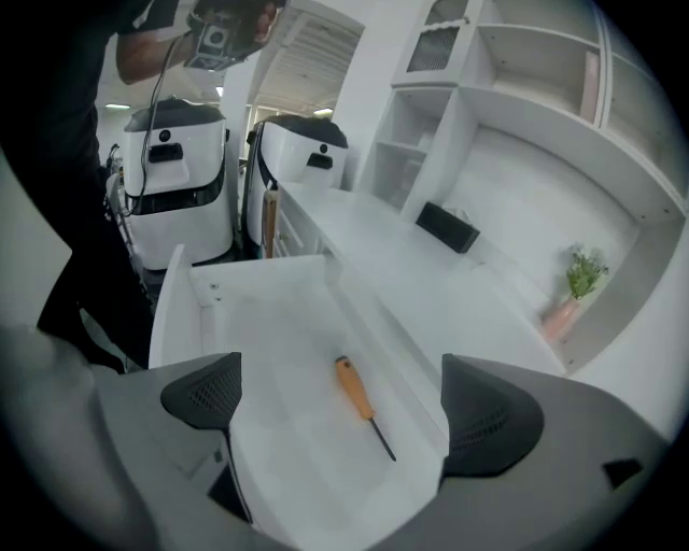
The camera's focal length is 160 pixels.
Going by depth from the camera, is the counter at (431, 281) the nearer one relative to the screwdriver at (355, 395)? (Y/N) N
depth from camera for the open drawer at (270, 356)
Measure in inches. It's about 8.8 in away.
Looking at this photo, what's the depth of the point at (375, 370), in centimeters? I'd say 25.4 cm.
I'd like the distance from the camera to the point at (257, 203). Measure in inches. Depth: 35.6 in.
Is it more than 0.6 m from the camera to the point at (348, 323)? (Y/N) N
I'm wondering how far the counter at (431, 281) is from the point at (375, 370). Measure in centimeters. Roughly 19.0 cm in a straight line.
